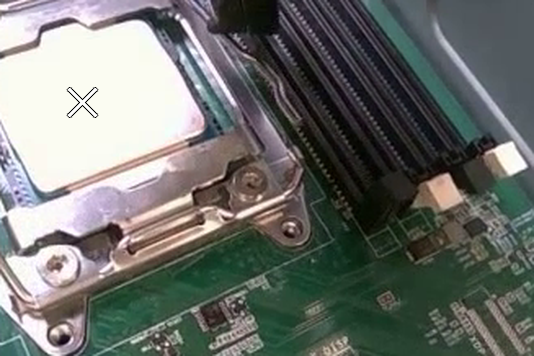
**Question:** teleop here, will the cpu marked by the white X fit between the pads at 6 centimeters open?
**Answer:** Yes

